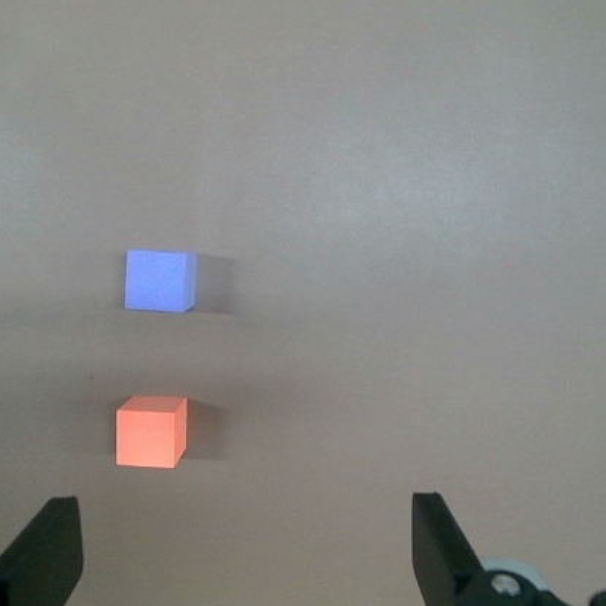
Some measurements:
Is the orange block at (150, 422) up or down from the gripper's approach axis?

down

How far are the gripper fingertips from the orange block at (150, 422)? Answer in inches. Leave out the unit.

17.6

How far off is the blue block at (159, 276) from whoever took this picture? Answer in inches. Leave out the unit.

22.3

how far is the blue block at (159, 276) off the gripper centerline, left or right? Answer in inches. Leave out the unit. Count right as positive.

-4.4

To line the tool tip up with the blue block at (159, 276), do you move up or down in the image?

up

